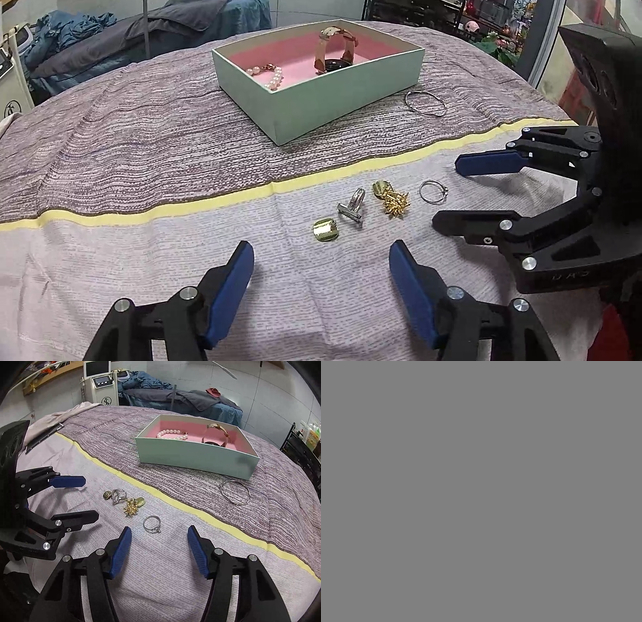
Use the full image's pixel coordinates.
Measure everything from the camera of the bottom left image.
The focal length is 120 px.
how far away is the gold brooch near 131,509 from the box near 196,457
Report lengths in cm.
approx 11.9 cm

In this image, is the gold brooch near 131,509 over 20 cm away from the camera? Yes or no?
no

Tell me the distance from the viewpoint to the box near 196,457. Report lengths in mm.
Approximately 174 mm.

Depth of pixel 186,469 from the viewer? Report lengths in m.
Depth: 0.194 m.

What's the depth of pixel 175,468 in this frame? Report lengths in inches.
It's roughly 7.7 in from the lens.

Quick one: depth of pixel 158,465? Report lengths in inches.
8.0 in.

